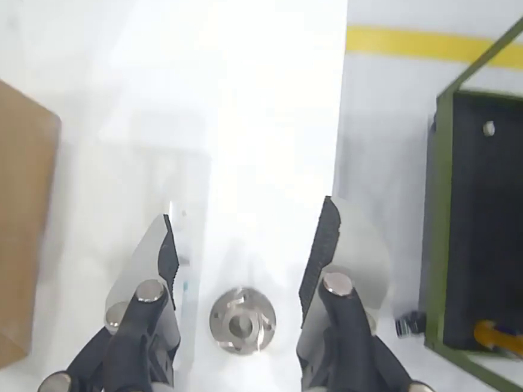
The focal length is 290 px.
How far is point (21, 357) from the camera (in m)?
0.257
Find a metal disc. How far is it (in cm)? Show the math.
Position in the image: (242, 327)
Edge pixels: (242, 287), (242, 355)
Size in the image = 355 − 287 = 68 px
Actual size ≈ 5.7 cm
Distance from the camera = focal length × actual size ÷ size in the image = 290 × 5.7 ÷ 68 = 24.3 cm
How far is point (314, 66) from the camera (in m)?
0.253
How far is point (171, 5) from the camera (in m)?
0.272
